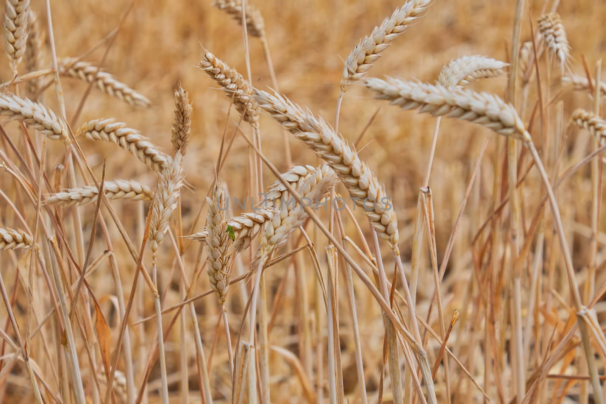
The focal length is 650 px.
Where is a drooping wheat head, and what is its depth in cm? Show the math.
Location: (338, 161)
Edge pixels: (260, 90), (398, 238)
Span in pixels = sqrt((398 - 260)**2 + (238 - 90)**2) = 202 px
Physical span ~ 9.5 cm
Depth = focal length * physical span / span in pixels = 650 * 9.5 / 202 = 30.6 cm
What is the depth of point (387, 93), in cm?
27.6
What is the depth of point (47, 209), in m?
0.383
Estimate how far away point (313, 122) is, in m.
0.300
